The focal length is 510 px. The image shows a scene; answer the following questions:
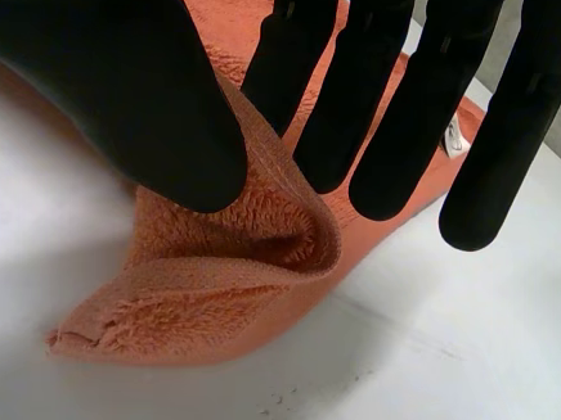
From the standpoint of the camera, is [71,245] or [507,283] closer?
[71,245]

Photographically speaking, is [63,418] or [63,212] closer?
[63,418]

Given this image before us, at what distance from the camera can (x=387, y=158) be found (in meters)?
0.132

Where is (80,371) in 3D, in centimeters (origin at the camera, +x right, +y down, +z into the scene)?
(-4.8, 3.9, 12.4)

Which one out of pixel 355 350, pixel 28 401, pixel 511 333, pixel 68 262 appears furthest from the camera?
pixel 511 333

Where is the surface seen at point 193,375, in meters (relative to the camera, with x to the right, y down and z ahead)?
(-0.023, 0.045, 0.137)

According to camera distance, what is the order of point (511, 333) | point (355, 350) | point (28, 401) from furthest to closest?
1. point (511, 333)
2. point (355, 350)
3. point (28, 401)

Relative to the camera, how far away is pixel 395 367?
7.01 inches

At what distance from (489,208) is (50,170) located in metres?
0.129

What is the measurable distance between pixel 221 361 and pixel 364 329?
0.204ft

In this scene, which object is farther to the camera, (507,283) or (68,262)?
(507,283)

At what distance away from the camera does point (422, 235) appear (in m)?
0.255

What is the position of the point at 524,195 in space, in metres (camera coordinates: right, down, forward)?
(0.195, -0.011, 0.393)

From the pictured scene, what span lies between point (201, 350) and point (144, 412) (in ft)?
0.068

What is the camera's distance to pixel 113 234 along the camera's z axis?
0.513ft

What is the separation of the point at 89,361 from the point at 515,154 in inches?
4.57

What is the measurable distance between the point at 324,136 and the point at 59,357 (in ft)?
0.286

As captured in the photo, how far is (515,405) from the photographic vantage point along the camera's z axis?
0.198m

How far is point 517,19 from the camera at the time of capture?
59.3 centimetres

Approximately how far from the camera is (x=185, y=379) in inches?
5.34

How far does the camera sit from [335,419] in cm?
15.0

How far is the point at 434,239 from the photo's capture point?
258 mm

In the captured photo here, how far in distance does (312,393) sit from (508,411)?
94 millimetres
